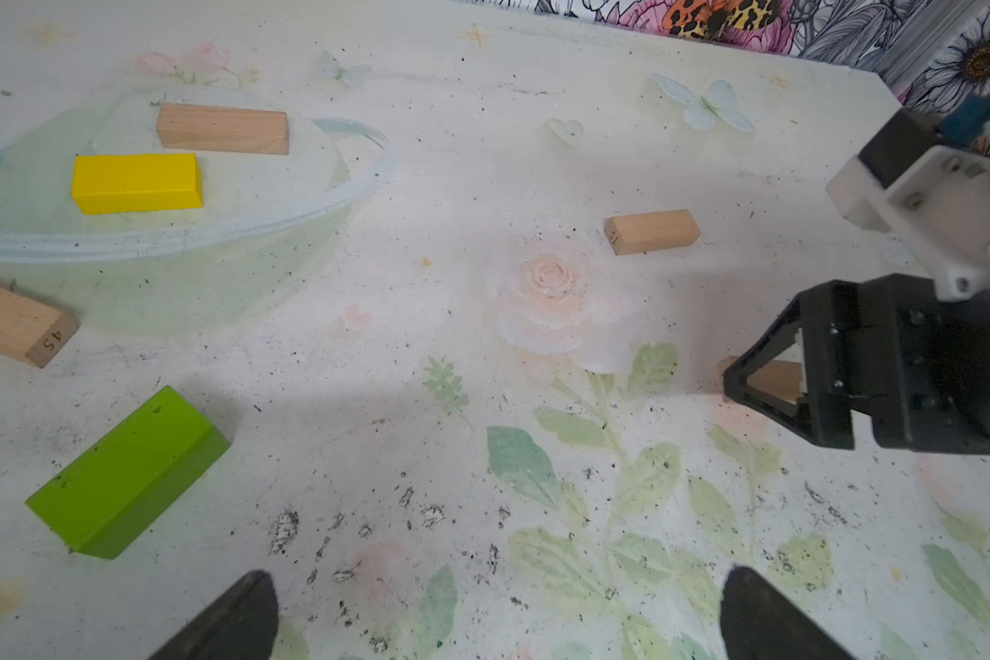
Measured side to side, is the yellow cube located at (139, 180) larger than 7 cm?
nope
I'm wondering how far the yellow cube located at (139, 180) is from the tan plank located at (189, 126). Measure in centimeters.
about 5.2 cm
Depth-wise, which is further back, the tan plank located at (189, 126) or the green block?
the tan plank
